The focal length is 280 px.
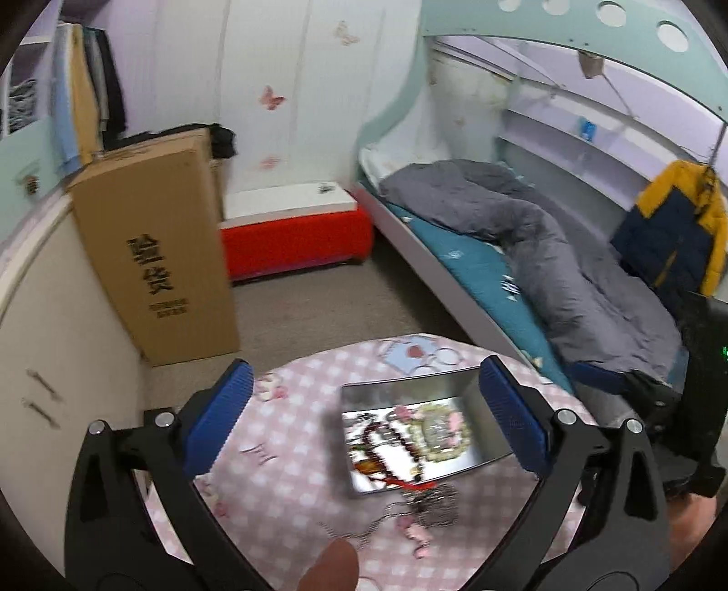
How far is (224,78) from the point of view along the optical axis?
93.0 cm

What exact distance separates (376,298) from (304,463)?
122.4 cm

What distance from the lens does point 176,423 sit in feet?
0.201

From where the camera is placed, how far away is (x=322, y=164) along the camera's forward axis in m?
1.473

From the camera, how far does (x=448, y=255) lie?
104.6 cm

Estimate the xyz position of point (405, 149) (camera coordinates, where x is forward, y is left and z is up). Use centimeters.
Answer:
(160.9, -24.2, 81.5)

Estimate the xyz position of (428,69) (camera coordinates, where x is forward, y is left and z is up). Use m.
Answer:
(1.288, -0.370, 1.251)

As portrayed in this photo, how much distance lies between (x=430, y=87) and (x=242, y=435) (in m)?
1.823

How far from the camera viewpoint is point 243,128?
1150mm

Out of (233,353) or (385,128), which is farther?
(385,128)

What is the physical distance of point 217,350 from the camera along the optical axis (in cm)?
102.3

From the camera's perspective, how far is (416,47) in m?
1.165

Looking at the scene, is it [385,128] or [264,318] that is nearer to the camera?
[264,318]

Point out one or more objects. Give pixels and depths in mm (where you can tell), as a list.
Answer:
- grey duvet [546,254]: 832 mm
- pink checked cloth [282,482]: 198 mm
- open metal tin [482,418]: 240 mm
- red storage bench [296,237]: 1286 mm
- pale bead bracelet [443,430]
- dark red bead bracelet [387,447]

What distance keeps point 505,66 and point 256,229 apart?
1962 millimetres

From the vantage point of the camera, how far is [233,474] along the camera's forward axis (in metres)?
0.192

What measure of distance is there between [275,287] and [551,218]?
4.263 ft

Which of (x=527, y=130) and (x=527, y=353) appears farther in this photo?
(x=527, y=130)
